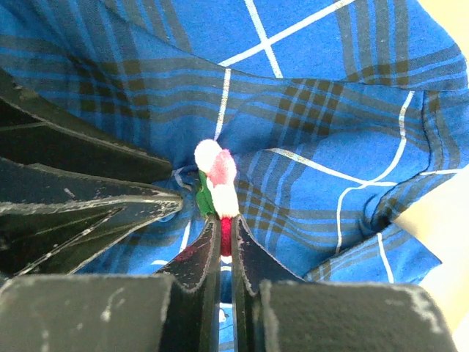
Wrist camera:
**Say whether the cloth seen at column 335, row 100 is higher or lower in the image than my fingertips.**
higher

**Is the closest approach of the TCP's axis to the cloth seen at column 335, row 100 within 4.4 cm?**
no

